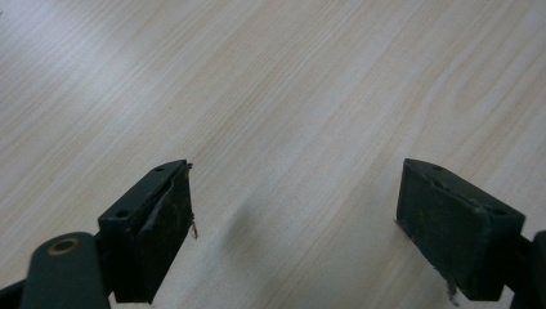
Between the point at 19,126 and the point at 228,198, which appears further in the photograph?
the point at 19,126

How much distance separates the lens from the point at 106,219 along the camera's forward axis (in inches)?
2.46

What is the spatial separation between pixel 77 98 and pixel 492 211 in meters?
0.220

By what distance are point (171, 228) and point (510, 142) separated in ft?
0.432

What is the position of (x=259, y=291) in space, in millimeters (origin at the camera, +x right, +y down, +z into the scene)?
(-5, 55, 111)

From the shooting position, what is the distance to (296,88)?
146 mm

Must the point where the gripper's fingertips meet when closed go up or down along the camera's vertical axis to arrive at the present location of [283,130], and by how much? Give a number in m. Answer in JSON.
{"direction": "up", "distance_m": 0.019}

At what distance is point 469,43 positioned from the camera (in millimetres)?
134

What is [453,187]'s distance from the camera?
0.234 ft

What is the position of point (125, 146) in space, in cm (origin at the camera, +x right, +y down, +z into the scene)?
(-8.3, -0.5, 15.6)

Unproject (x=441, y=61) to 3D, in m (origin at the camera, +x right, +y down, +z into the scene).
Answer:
(0.081, -0.045, 0.133)

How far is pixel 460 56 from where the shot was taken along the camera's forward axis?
132 mm

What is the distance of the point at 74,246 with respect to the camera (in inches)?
2.36

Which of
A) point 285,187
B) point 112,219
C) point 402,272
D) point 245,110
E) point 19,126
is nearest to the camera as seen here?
point 112,219

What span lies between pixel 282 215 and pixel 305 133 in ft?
0.133

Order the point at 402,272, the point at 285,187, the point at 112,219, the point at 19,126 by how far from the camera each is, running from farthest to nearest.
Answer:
the point at 19,126 → the point at 285,187 → the point at 402,272 → the point at 112,219

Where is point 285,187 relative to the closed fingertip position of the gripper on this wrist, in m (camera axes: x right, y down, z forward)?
(-0.004, 0.007, 0.012)

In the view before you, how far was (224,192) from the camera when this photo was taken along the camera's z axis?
5.18 inches

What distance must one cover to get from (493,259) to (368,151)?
0.068m

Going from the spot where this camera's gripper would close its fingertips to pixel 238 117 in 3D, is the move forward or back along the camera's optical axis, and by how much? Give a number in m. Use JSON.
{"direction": "forward", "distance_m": 0.033}

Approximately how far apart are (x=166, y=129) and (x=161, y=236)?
9.3 centimetres

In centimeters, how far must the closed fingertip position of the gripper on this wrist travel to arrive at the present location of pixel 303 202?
1.6

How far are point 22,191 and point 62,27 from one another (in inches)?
5.43

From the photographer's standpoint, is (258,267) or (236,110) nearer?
(258,267)

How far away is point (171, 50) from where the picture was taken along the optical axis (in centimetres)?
18.0

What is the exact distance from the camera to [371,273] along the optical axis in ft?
0.344

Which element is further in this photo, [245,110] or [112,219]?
[245,110]
